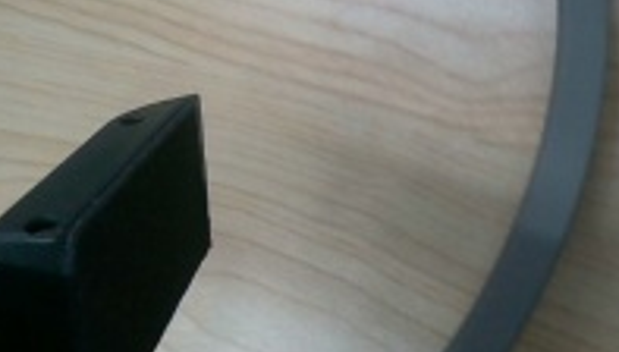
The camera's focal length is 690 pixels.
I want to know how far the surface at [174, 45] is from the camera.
6.2 inches

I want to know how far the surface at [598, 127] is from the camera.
4.4 inches

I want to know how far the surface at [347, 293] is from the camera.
5.0 inches

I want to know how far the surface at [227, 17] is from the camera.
6.0 inches

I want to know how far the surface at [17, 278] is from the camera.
2.7 inches

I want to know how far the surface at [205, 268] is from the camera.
5.6 inches

